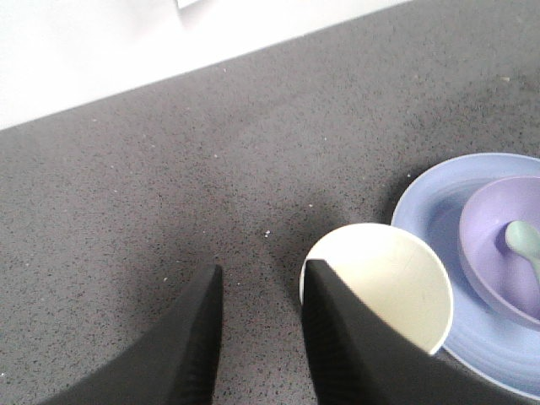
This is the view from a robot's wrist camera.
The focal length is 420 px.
[request] Which half of the photo could you skip when looking for the glossy mint spoon at (521, 236), left or right?
[reply] Left
[request] If the goal is to get the plate at (498, 348) nearer the photo's vertical midline, should I tap its right or left side?
[reply] Right
